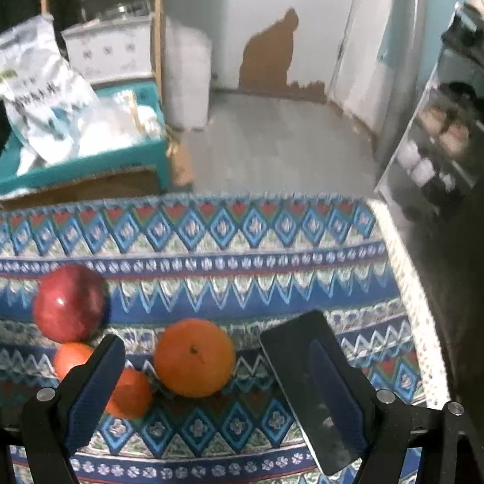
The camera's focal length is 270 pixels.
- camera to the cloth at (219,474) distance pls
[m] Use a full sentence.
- The distance from the camera to the cloth at (219,474) is 0.187 m.
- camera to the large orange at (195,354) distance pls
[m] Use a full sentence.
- The distance from the camera to the large orange at (195,354) is 0.198 m.
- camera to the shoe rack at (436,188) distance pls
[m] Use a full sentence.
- The distance from the camera to the shoe rack at (436,188) is 0.636 m.
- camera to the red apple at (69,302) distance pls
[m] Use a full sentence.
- The distance from the camera to the red apple at (69,302) is 0.202 m.
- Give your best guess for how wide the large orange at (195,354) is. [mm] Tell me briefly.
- Measured across, the large orange at (195,354) comes to 64 mm.
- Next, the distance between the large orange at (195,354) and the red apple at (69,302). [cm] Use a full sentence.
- As the crow flies, the large orange at (195,354) to the red apple at (69,302) is 11.2 cm.
